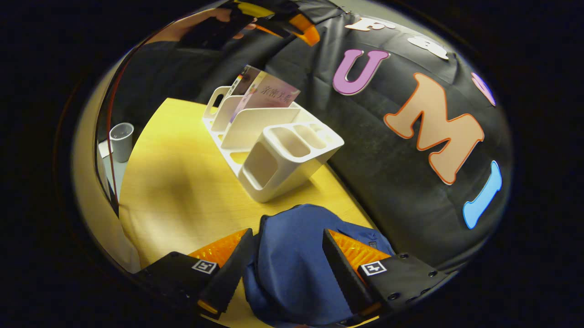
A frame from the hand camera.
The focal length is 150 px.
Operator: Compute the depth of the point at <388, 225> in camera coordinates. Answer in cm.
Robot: Roughly 44.5 cm
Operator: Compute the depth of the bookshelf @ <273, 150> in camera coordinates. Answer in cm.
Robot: Roughly 22.4 cm
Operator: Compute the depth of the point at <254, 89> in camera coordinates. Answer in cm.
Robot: Roughly 27.9 cm
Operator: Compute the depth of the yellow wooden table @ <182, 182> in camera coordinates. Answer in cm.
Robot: Roughly 20.6 cm
